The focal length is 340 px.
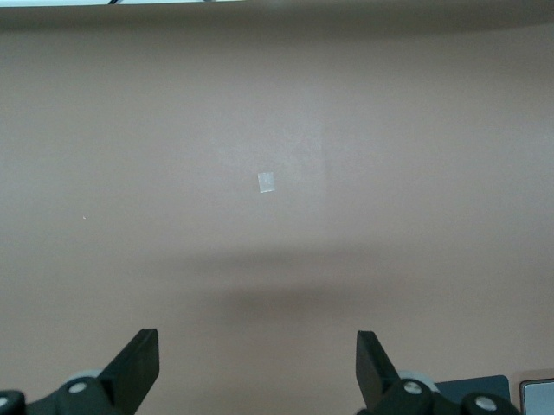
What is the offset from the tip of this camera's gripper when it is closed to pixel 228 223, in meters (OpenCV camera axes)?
(-0.072, -0.043, 0.370)

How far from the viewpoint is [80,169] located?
528 millimetres

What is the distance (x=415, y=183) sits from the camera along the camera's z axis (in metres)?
0.53

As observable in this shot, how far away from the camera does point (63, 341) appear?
0.54 metres

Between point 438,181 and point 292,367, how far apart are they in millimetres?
384

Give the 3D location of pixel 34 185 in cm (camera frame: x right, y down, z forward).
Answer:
(-39.1, -4.1, 53.0)

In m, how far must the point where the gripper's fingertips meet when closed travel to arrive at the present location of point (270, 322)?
0.40

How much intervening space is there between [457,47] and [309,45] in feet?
0.76

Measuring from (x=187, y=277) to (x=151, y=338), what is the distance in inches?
16.07

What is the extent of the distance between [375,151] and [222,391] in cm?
46.3

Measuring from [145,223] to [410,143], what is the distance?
0.44 meters

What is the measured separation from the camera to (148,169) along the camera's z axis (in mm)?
529

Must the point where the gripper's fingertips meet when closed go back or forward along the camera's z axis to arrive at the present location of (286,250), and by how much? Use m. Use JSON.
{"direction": "forward", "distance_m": 0.373}

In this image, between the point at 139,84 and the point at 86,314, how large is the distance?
380mm

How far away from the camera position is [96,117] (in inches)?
20.62

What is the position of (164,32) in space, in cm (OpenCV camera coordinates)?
(-18.0, -27.8, 51.7)

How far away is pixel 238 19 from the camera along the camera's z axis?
0.52m

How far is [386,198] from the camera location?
53.3cm

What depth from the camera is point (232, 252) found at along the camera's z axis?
537 millimetres

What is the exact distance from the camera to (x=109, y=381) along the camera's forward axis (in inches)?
4.47

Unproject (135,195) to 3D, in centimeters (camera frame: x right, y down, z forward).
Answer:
(-22.9, -2.5, 53.1)

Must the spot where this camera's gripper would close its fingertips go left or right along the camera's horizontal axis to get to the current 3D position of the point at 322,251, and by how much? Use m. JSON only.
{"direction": "right", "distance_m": 0.079}
